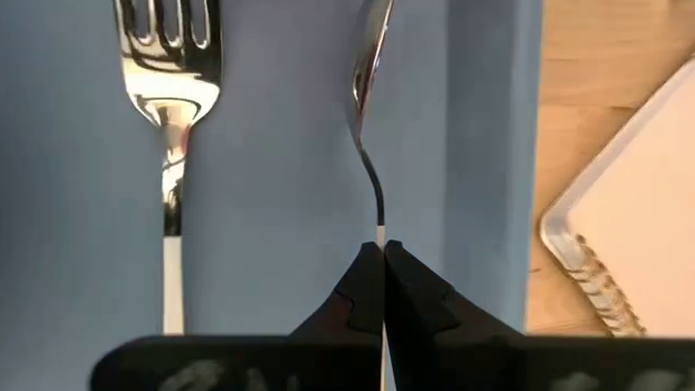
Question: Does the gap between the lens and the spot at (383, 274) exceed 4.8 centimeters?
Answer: yep

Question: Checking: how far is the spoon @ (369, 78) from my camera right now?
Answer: approximately 11.5 centimeters

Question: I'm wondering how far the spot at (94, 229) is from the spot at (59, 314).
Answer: approximately 2.7 centimeters

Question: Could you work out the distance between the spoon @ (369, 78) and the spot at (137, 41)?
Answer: approximately 6.5 centimeters

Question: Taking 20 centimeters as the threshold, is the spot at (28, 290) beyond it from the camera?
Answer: nope

